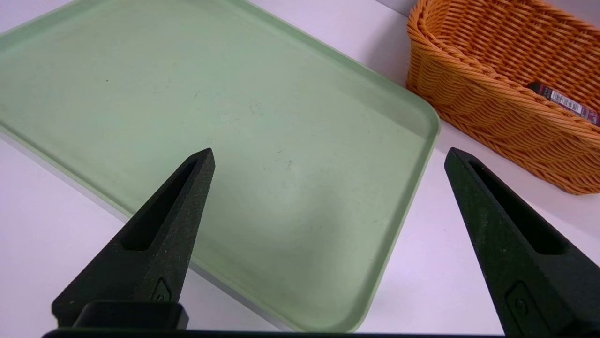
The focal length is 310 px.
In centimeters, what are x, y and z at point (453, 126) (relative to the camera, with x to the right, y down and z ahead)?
(17.0, -5.1, 34.1)

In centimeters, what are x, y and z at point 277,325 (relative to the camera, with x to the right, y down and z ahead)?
(-1.7, 10.5, 20.6)

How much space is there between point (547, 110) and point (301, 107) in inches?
8.27

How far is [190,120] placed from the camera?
0.894 feet

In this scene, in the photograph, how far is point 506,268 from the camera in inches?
3.06

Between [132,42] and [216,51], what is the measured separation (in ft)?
0.271

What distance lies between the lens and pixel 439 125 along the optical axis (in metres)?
0.317

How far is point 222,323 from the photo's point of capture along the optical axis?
200 mm

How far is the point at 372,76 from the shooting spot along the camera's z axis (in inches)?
13.45

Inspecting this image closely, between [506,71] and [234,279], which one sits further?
[506,71]

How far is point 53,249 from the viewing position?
20.2 cm

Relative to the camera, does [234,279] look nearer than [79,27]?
Yes

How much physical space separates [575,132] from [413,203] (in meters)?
0.140

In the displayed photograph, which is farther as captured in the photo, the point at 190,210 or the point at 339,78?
the point at 339,78

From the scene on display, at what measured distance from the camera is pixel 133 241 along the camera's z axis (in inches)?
2.89

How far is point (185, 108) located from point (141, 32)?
11.2cm

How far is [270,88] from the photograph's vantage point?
1.020ft

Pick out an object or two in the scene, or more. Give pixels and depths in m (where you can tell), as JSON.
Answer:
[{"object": "pale green tray", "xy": [234, 94], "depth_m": 0.297}, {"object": "small black carton", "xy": [567, 100]}]
